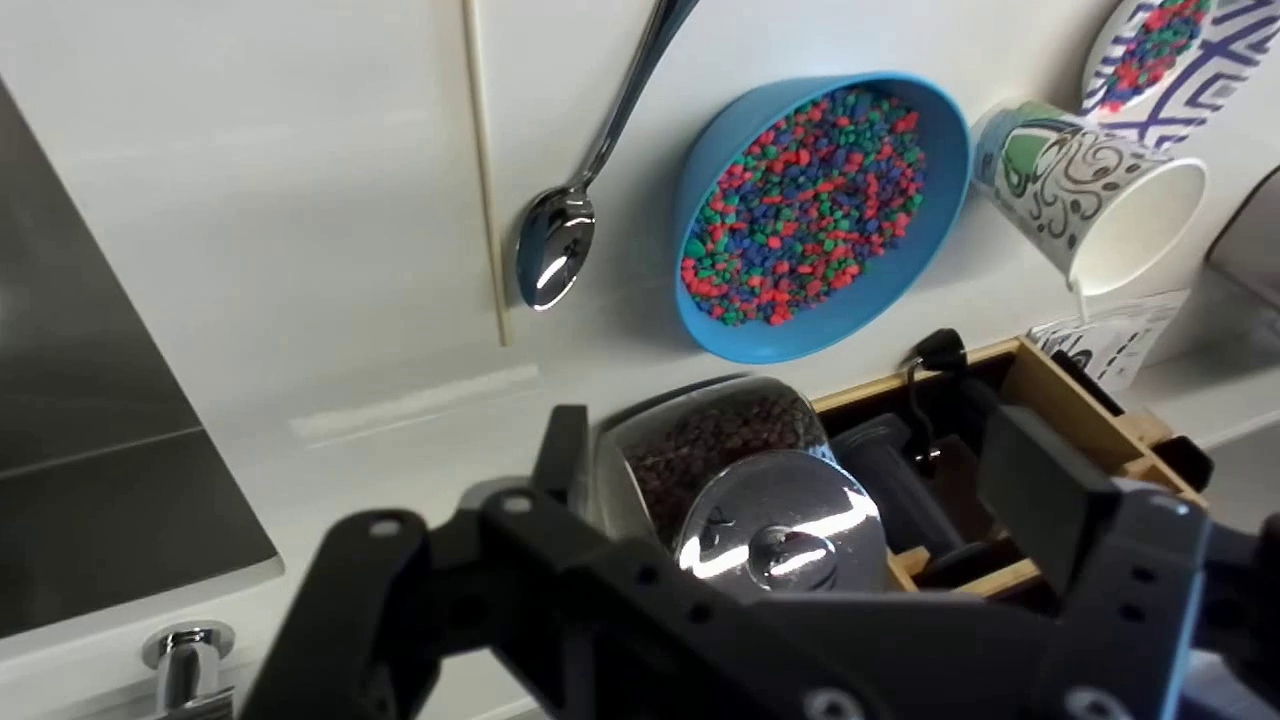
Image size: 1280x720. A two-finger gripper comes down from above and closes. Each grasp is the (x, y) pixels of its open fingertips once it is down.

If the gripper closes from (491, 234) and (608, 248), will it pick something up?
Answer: No

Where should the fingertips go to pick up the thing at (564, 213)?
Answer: [[498, 228], [596, 258]]

